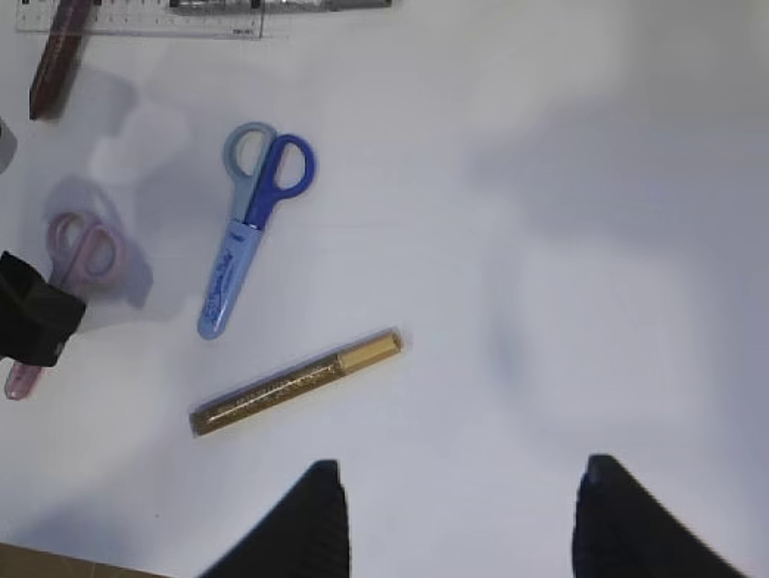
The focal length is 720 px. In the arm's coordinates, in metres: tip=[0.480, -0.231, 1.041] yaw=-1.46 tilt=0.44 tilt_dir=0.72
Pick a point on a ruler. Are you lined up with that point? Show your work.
Ruler: at (201, 25)
Spot straight below the gripper: (577, 342)
Error right in the image: about -0.213 m
Error up in the image: about 0.176 m
Image right, in the arm's axes = (cos(yaw), sin(yaw)) = (cos(-1.46), sin(-1.46)) = (0.111, -0.994)
Image up, in the arm's axes = (-sin(yaw), cos(yaw)) = (0.994, 0.111)
Move = error right * image right + error up * image up = -0.213 * (0.111, -0.994) + 0.176 * (0.994, 0.111) = (0.151, 0.231) m
New position = tip + move = (0.480, -0.231) + (0.151, 0.231) = (0.631, 0.000) m
Distance to move = sqrt(0.151^2 + 0.231^2) = 0.276 m
Lined up (within 0.02 m)? 0.276 >= 0.02, so no
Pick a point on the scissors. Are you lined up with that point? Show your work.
Scissors: at (257, 198)
Spot straight below the gripper: (577, 342)
Error right in the image: about -0.177 m
Error up in the image: about 0.077 m
Image right, in the arm's axes = (cos(yaw), sin(yaw)) = (cos(-1.46), sin(-1.46)) = (0.111, -0.994)
Image up, in the arm's axes = (-sin(yaw), cos(yaw)) = (0.994, 0.111)
Move = error right * image right + error up * image up = -0.177 * (0.111, -0.994) + 0.077 * (0.994, 0.111) = (0.057, 0.184) m
New position = tip + move = (0.480, -0.231) + (0.057, 0.184) = (0.537, -0.047) m
Distance to move = sqrt(0.057^2 + 0.184^2) = 0.193 m
Lined up (within 0.02 m)? 0.193 >= 0.02, so no
